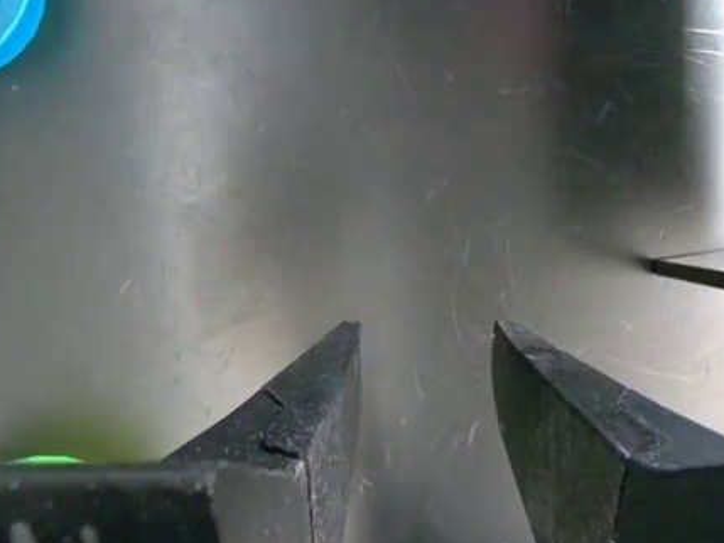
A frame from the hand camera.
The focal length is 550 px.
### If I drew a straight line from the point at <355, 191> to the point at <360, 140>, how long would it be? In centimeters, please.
3.0 cm

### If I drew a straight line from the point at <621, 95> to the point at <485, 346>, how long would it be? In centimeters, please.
18.6 cm

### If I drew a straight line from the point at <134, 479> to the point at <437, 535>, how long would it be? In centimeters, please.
37.5 cm

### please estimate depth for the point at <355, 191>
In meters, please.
0.328 m

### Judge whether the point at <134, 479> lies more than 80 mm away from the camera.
no

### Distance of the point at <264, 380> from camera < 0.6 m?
yes

